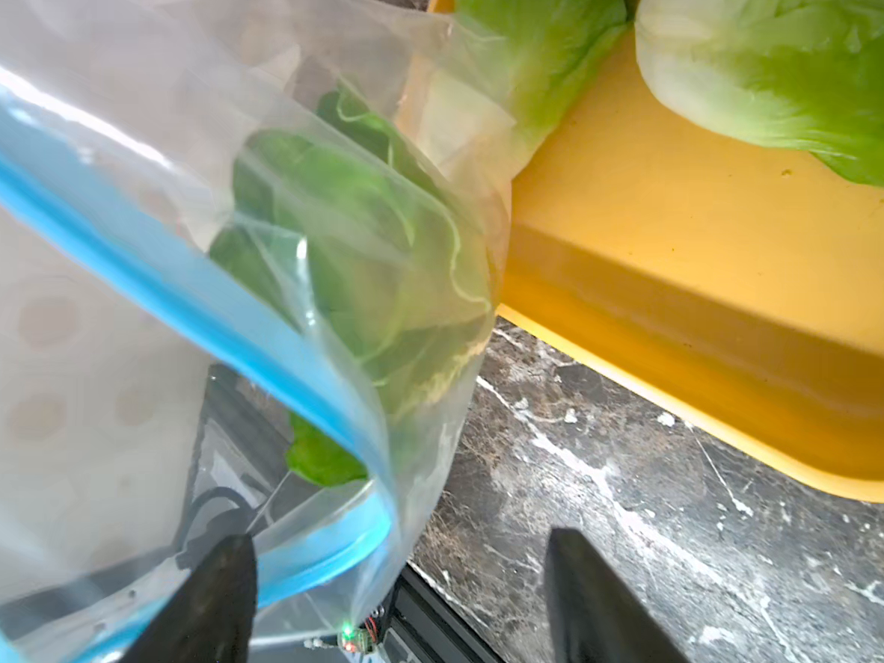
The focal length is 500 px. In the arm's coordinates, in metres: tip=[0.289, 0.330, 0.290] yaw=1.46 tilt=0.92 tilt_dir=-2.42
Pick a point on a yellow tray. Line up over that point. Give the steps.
Yellow tray: at (877, 346)
Where the gripper would land: (697, 422)
Offset right in the picture ≈ 0.065 m
Offset up in the picture ≈ 0.034 m
Picture right, in the arm's axes = (cos(yaw), sin(yaw)) = (cos(1.46), sin(1.46)) = (0.111, 0.994)
Picture up, in the arm's axes = (-sin(yaw), cos(yaw)) = (-0.994, 0.111)
Move = offset right * picture right + offset up * picture up = 0.065 * (0.111, 0.994) + 0.034 * (-0.994, 0.111) = (-0.027, 0.068) m
Target = tip + move = (0.289, 0.330) + (-0.027, 0.068) = (0.262, 0.398) m
Distance to move = sqrt((-0.027)^2 + 0.068^2) = 0.073 m
Lined up before moving (within 0.02 m)? 0.073 >= 0.02, so no
